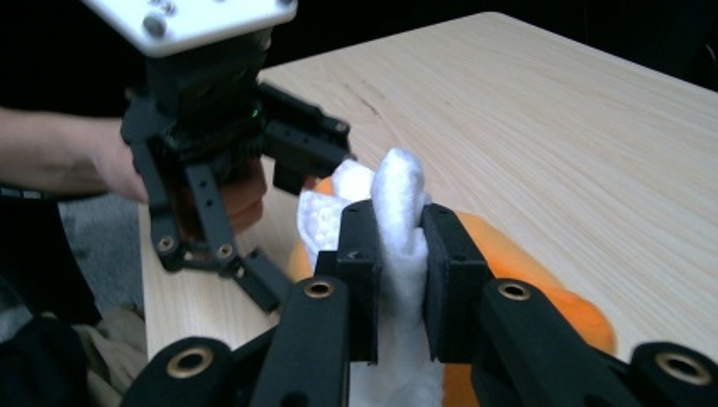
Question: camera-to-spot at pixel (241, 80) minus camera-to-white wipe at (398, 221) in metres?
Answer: That's about 0.073 m.

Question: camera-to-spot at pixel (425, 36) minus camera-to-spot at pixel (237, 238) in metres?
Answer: That's about 0.277 m.

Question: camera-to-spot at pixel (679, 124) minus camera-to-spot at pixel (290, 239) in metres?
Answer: That's about 0.073 m.

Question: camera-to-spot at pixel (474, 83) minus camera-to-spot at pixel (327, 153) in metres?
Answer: That's about 0.265 m.

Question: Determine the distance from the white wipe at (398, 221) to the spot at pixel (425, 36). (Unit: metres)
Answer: The distance is about 0.559 m.

